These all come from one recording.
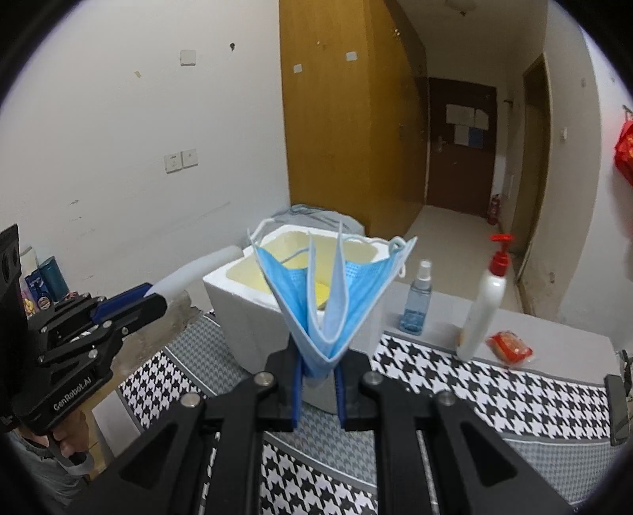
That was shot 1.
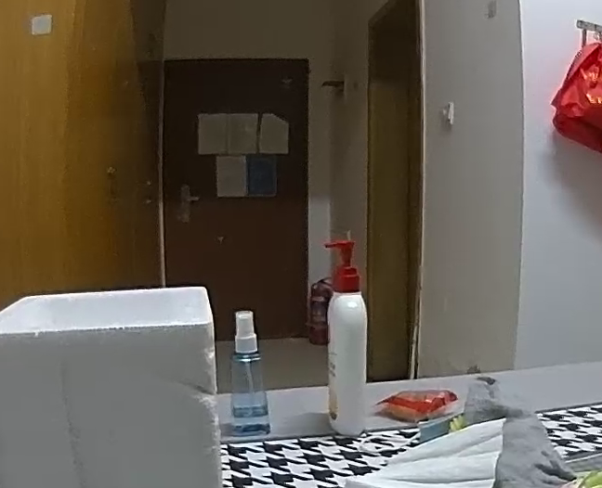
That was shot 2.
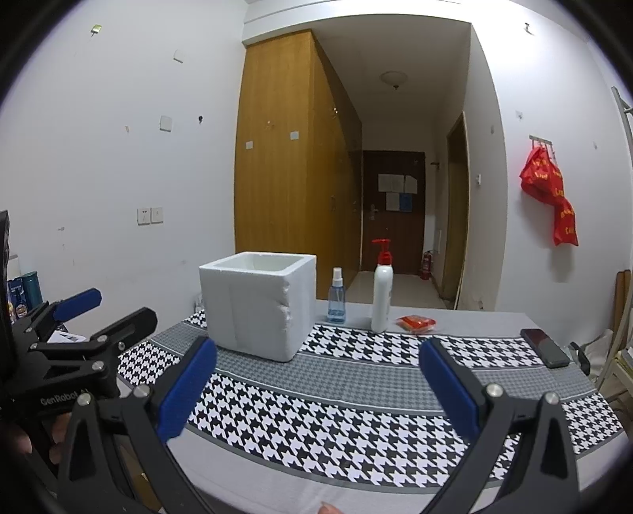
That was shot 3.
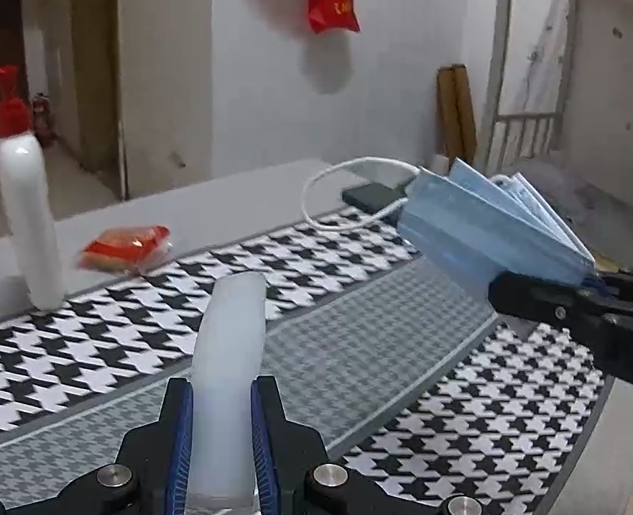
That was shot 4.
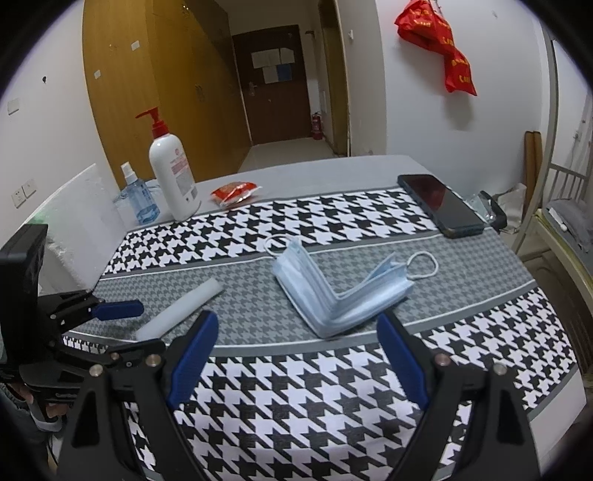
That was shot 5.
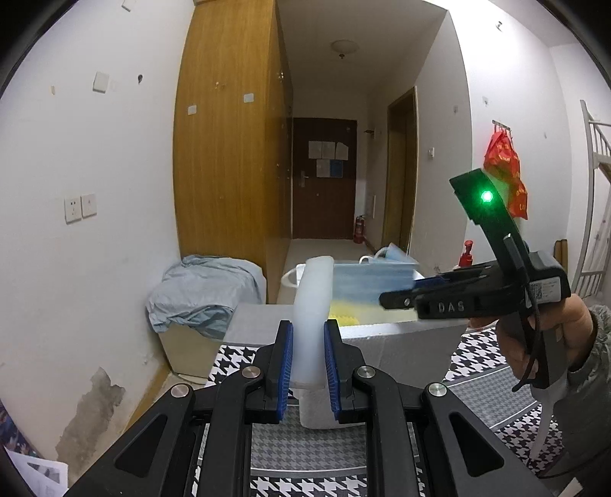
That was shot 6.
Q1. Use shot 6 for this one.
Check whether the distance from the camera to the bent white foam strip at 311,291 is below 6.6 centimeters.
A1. no

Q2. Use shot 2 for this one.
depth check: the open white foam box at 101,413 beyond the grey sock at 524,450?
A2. no

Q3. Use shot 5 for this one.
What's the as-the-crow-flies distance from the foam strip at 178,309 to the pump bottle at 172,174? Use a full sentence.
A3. The real-world distance between the foam strip at 178,309 and the pump bottle at 172,174 is approximately 21.7 centimeters.

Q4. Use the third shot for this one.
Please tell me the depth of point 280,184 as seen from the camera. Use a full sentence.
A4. The camera is separated from point 280,184 by 157.7 centimeters.

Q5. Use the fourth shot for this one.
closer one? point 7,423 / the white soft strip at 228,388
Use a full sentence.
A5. For point 7,423 versus the white soft strip at 228,388, closer to the camera is the white soft strip at 228,388.

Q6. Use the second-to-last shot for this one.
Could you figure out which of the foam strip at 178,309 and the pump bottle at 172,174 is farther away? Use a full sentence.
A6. Checking the foam strip at 178,309 against the pump bottle at 172,174, the farther from the camera turns out to be the pump bottle.

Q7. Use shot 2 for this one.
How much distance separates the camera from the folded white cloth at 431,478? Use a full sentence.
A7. In camera coordinates, the folded white cloth at 431,478 has a depth of 42.5 centimeters.

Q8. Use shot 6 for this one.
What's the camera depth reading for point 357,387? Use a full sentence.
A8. Point 357,387 sits 7.5 centimeters from the camera.

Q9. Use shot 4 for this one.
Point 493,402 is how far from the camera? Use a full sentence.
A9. Relative to the camera, point 493,402 sits at a depth of 29.8 centimeters.

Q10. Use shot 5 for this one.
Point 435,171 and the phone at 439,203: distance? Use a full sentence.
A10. The direct distance between point 435,171 and the phone at 439,203 works out to 124.8 centimeters.

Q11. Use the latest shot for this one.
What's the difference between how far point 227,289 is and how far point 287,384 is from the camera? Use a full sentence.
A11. The distance from the camera to point 227,289 exceeds that to point 287,384 by 101.7 centimeters.

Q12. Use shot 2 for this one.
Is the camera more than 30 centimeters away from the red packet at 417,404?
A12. yes

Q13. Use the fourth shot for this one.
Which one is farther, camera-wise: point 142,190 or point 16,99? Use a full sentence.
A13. Of point 142,190 and point 16,99, the one with the larger depth is point 142,190.

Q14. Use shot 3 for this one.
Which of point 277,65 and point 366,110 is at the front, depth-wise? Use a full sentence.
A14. For point 277,65 versus point 366,110, closer to the camera is point 277,65.

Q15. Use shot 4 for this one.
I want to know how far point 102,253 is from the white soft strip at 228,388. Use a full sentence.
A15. The distance separating point 102,253 and the white soft strip at 228,388 is roughly 30.3 centimeters.

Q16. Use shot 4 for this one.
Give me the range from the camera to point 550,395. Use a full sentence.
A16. Point 550,395 appears at a camera distance of 31.0 centimeters.

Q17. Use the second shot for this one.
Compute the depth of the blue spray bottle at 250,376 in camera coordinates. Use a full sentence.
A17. The picture puts the blue spray bottle at 250,376 at a depth of 57.6 centimeters.

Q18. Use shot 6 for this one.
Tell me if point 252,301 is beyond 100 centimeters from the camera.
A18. yes

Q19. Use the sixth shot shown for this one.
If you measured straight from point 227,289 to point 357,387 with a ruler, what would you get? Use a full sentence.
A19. Taking depth into account, point 227,289 and point 357,387 are 110.9 centimeters apart.

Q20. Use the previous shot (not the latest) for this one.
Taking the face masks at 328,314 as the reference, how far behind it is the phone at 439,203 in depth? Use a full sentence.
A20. With the face masks at 328,314 set to zero depth, the phone at 439,203 sits at 12.1 centimeters.

